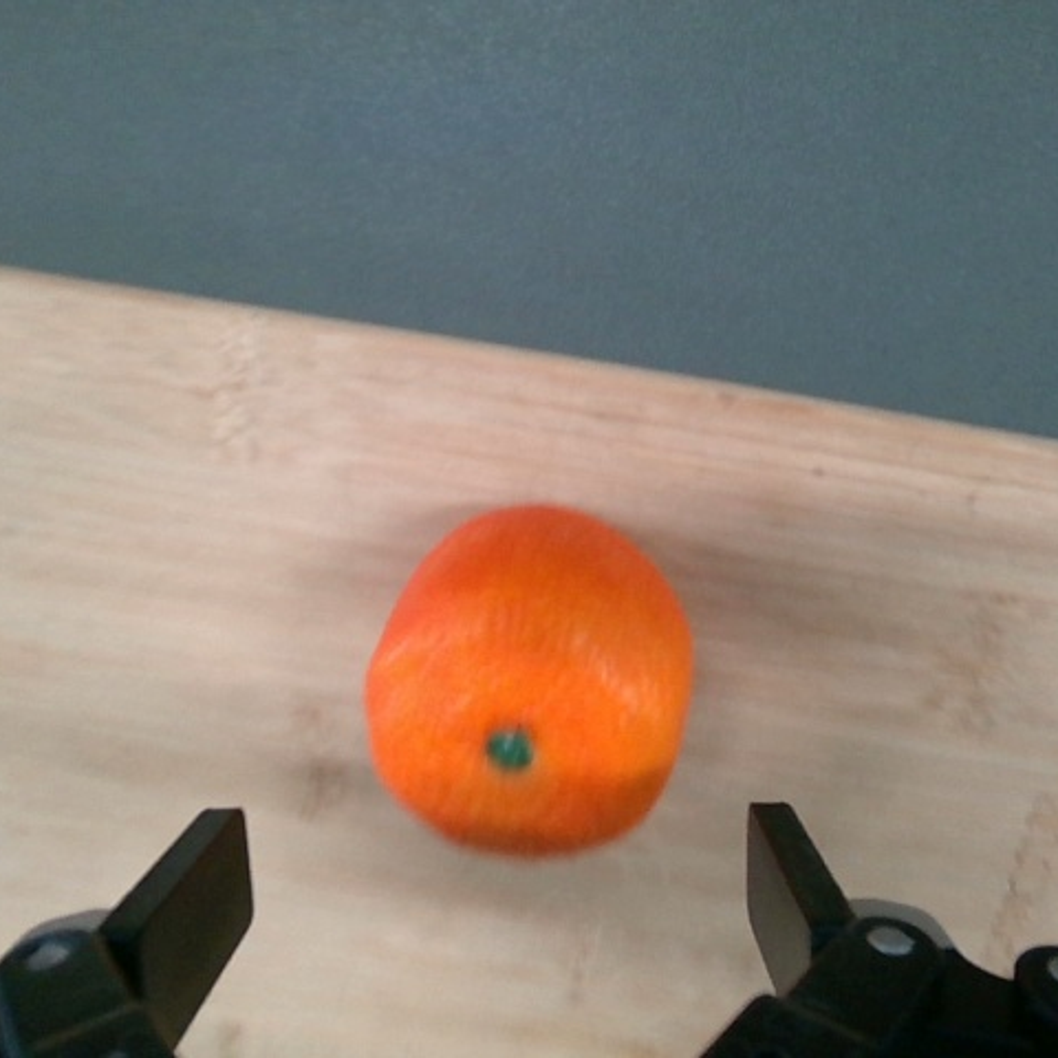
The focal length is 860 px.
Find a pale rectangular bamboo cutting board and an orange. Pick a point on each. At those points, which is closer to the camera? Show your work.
Pale rectangular bamboo cutting board: at (164, 505), depth ~ 20.6 cm
Orange: at (532, 660), depth ~ 15.4 cm
Comparison: 15.4 < 20.6
Answer: orange
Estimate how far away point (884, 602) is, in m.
0.201
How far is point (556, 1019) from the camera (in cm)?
24.2
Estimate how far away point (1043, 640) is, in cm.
20.1
